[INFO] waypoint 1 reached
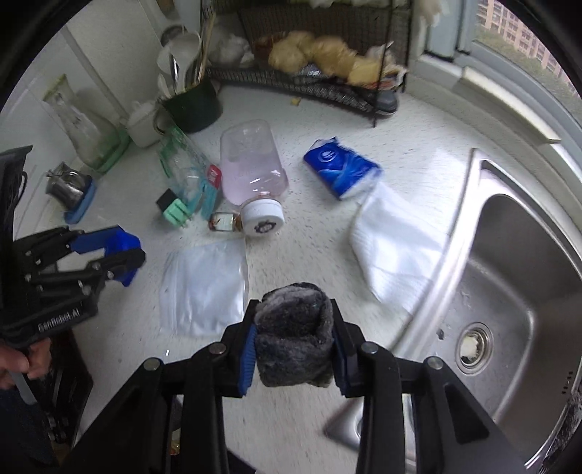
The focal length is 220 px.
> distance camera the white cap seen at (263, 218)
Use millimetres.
Approx. 200mm
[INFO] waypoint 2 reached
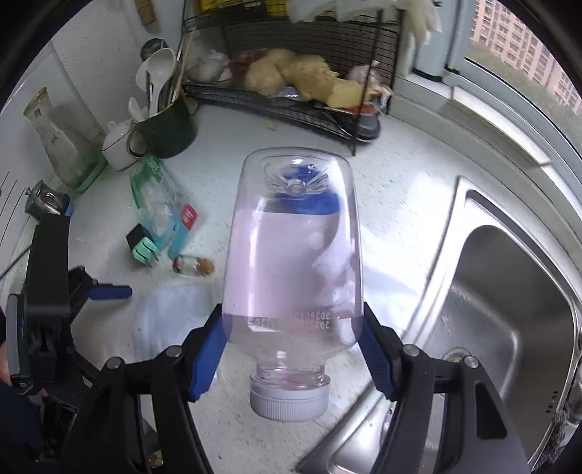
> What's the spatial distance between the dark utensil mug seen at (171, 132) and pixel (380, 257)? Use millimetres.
Approx. 336mm
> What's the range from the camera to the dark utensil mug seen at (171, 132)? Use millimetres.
Approx. 266mm
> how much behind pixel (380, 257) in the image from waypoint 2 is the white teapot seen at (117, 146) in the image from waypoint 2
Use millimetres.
Approx. 50mm
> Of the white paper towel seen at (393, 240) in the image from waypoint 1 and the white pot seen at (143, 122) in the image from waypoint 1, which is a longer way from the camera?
The white pot
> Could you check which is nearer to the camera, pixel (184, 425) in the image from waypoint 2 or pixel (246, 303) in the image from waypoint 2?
Pixel (184, 425) in the image from waypoint 2
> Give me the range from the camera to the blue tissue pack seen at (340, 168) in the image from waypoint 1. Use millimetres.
Approx. 222mm
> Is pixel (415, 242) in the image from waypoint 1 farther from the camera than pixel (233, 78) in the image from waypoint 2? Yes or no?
No
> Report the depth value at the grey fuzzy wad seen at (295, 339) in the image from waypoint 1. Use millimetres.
Approx. 90mm
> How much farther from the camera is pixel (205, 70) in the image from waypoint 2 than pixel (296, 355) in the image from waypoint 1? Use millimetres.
197mm
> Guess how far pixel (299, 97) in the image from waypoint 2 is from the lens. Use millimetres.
Approx. 259mm
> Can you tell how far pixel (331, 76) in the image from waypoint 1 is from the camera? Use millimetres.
Approx. 259mm
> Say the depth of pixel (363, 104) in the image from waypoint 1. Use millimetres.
Approx. 271mm
